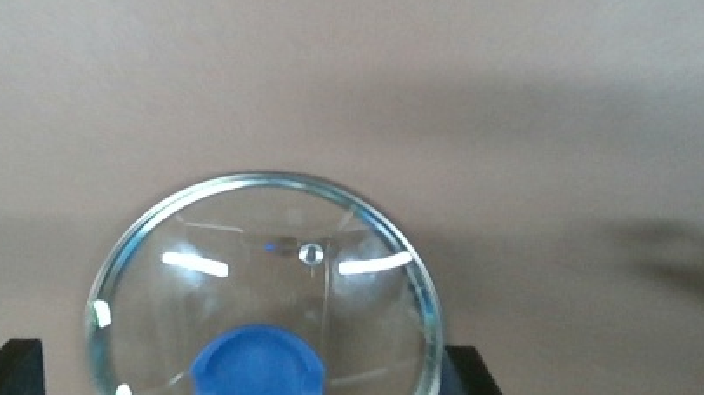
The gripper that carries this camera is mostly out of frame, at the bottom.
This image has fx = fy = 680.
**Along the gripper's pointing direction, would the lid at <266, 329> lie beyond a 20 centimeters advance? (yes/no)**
No.

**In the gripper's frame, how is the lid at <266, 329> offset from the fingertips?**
0.2 centimeters to the right, then 3.3 centimeters down, then 11.6 centimeters forward.

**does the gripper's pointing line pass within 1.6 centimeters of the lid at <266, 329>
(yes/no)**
No.

